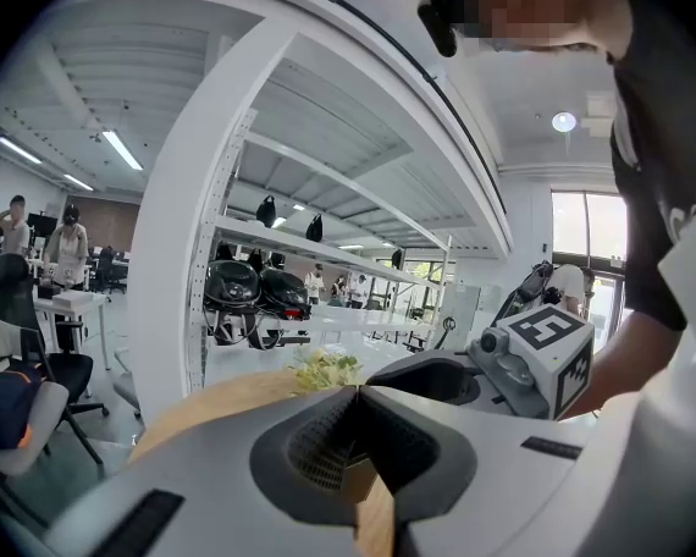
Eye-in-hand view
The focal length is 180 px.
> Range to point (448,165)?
about 1559 millimetres
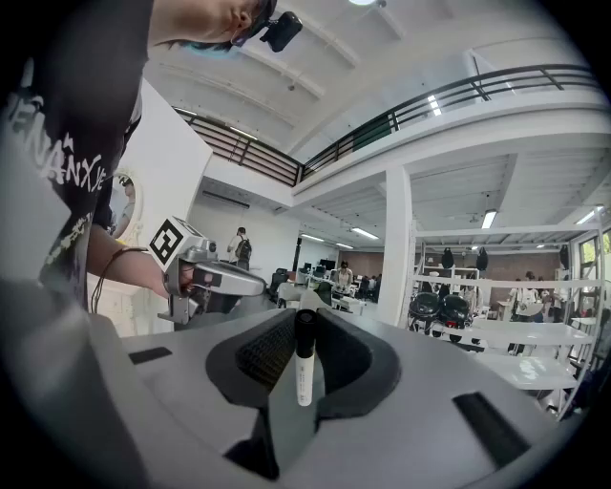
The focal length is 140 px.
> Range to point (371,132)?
about 2009 millimetres
